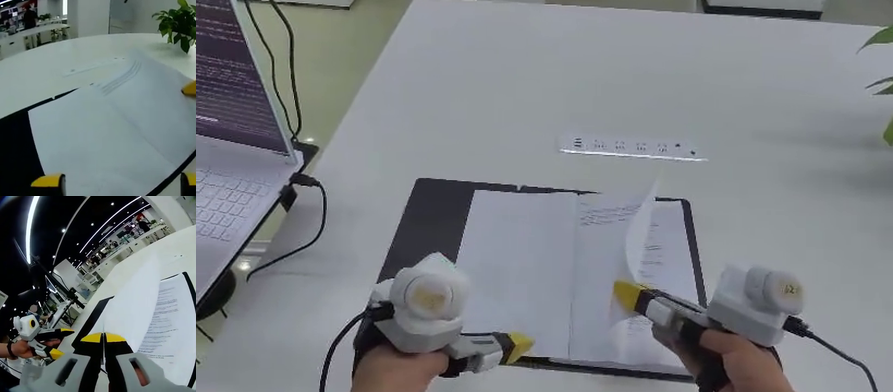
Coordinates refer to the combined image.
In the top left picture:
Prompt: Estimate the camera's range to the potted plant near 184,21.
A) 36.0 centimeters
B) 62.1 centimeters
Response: B) 62.1 centimeters

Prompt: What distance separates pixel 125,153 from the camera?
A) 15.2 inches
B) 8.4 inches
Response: B) 8.4 inches

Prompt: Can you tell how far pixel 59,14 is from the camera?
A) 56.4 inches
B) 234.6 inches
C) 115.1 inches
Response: B) 234.6 inches

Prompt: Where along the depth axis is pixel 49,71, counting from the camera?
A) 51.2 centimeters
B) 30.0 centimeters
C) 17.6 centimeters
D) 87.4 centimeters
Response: A) 51.2 centimeters

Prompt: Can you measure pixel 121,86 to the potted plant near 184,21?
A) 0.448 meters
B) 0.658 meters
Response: B) 0.658 meters

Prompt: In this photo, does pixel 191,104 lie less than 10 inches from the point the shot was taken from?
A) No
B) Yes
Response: B) Yes

